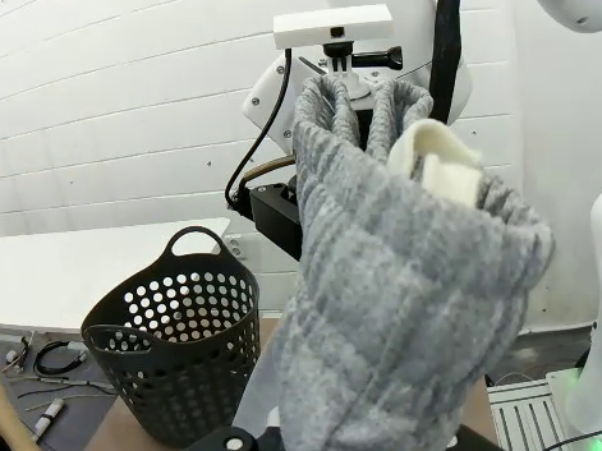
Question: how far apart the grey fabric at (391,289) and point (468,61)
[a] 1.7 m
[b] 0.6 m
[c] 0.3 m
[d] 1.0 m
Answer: a

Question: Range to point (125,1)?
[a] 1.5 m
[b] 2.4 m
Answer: a

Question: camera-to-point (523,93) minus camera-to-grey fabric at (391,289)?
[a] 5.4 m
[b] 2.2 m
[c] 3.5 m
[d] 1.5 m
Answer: d

